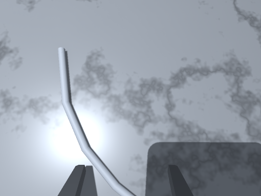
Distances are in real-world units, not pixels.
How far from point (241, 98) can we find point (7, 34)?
194 millimetres

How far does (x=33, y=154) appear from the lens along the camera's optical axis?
12.0cm

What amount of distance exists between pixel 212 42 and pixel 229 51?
0.050 feet

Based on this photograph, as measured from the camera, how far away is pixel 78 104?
0.13 m

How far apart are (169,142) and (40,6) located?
15.6cm

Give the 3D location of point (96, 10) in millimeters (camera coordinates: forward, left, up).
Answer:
(157, 29, 75)

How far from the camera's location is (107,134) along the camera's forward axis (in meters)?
0.12

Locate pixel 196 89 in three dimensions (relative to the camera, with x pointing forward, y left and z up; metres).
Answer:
(0.137, -0.051, 0.007)

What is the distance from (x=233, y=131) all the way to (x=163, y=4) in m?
0.12

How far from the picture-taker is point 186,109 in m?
0.13

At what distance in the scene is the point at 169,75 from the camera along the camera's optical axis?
0.459ft

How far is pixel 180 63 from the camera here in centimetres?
14.3

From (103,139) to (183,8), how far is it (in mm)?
132

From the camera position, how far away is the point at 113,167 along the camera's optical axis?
0.12m

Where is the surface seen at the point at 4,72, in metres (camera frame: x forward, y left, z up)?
(0.137, 0.098, 0.019)

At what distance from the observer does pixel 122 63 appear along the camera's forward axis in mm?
142

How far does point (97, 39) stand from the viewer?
0.487ft

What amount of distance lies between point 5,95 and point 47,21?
0.229 ft
